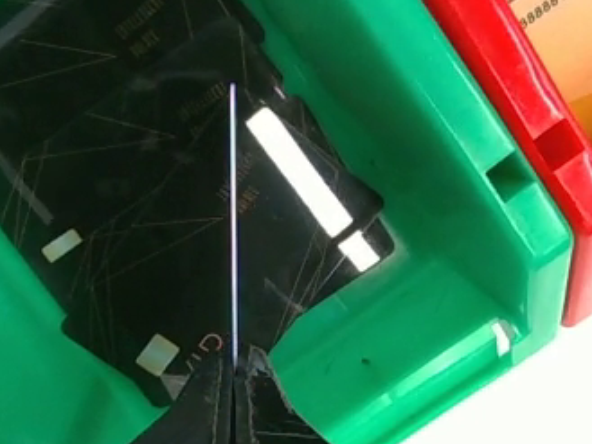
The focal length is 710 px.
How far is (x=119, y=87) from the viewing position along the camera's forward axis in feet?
0.62

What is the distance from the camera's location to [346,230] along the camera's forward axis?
202 mm

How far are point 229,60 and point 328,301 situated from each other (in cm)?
7.3

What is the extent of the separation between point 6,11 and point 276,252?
97 millimetres

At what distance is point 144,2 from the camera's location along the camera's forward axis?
0.19 m

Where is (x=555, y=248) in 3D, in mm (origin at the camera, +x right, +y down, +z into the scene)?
(47, 5, 134)

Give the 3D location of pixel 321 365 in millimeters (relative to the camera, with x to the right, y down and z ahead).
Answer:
(7, 40, 192)

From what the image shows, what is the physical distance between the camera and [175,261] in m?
0.20

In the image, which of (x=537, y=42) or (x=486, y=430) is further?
(x=486, y=430)

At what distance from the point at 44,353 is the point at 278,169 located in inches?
3.15

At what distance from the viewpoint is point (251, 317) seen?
0.20m

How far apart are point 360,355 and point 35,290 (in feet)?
0.30

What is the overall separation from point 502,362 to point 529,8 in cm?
8.7

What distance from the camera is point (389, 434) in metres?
0.17

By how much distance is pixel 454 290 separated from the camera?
18.6 cm

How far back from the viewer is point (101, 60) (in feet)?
0.61

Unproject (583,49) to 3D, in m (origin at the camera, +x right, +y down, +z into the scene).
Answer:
(0.073, -0.043, 0.189)

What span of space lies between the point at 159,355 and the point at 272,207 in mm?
54

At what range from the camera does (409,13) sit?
0.13 m

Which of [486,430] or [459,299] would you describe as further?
[486,430]

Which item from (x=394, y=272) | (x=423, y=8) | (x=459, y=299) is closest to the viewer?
(x=423, y=8)

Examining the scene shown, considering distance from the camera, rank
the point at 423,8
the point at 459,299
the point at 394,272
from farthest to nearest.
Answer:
the point at 394,272
the point at 459,299
the point at 423,8

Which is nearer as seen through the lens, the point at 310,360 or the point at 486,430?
the point at 310,360
